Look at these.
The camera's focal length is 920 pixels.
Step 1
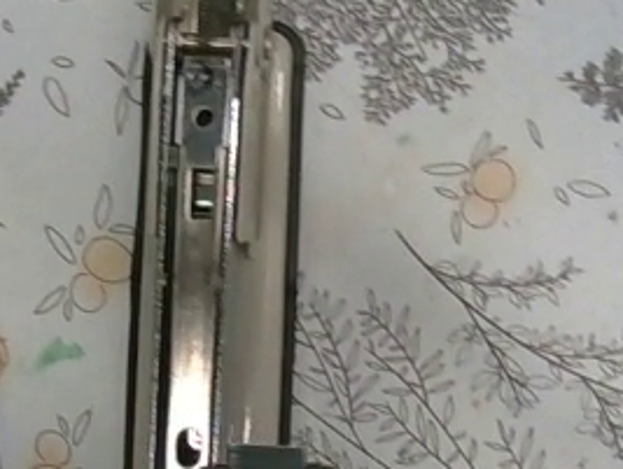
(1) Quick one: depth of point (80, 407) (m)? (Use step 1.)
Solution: 0.228 metres
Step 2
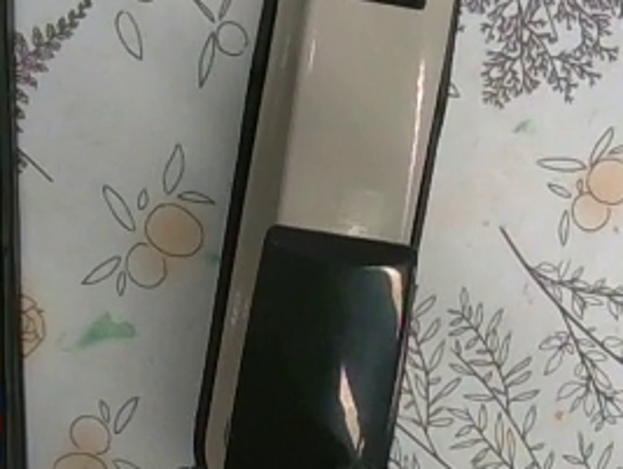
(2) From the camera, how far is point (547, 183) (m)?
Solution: 0.203 metres
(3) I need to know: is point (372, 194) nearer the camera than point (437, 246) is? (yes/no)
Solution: Yes
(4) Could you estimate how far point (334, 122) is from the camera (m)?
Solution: 0.152 metres
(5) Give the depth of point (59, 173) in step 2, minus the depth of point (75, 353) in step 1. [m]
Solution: -0.031 metres
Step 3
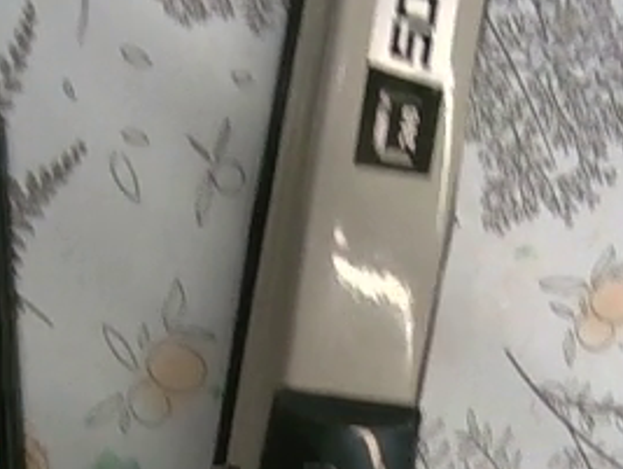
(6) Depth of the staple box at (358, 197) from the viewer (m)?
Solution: 0.150 metres
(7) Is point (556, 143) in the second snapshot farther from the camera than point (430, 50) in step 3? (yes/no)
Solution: Yes
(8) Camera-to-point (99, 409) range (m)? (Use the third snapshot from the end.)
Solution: 0.228 metres
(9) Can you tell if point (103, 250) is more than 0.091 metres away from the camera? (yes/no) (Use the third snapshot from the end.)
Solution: Yes
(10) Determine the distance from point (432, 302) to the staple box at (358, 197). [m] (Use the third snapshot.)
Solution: 0.021 metres
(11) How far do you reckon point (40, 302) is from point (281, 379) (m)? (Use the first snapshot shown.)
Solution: 0.063 metres
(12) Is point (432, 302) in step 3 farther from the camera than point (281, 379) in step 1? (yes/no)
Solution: No
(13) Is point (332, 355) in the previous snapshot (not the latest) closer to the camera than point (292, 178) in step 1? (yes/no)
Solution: Yes
